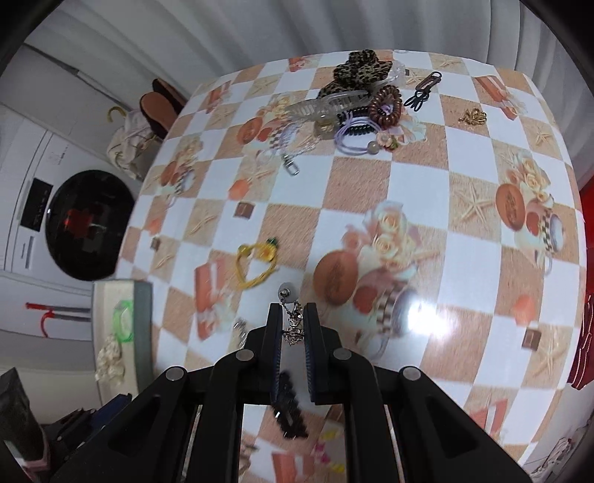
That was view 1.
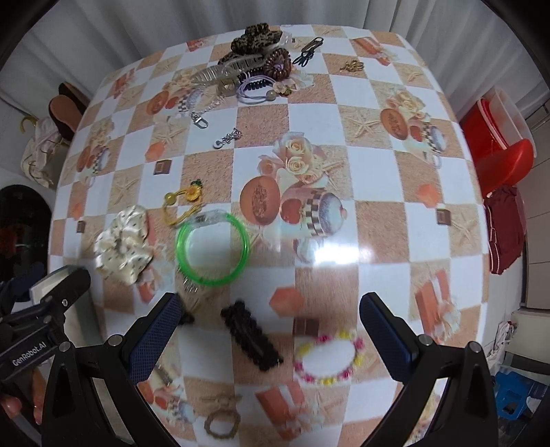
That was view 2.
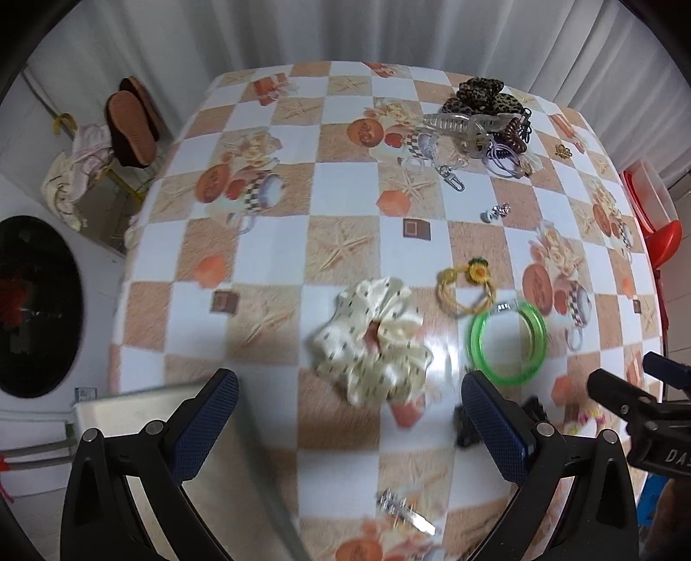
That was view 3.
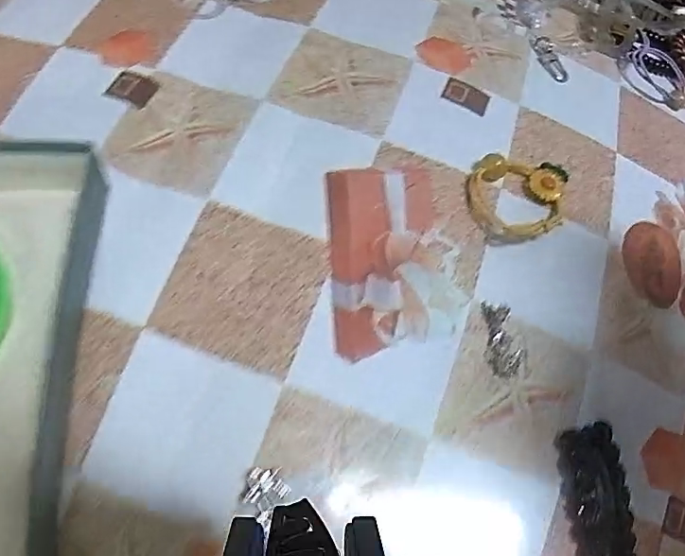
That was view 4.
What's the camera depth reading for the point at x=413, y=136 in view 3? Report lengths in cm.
26.8 centimetres
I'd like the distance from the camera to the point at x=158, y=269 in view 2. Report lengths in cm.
21.5 centimetres
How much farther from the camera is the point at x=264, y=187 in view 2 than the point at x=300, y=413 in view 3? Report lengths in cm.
3.3 centimetres
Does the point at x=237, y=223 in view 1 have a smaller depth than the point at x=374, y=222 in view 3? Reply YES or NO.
NO
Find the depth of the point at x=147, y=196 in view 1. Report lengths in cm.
37.0 centimetres
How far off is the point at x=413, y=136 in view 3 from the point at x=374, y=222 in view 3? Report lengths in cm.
13.1 centimetres
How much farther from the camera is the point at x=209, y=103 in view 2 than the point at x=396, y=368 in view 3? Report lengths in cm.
7.9 centimetres
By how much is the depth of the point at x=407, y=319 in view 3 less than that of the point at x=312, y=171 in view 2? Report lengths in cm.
3.2 centimetres
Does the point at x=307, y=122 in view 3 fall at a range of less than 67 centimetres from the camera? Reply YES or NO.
YES
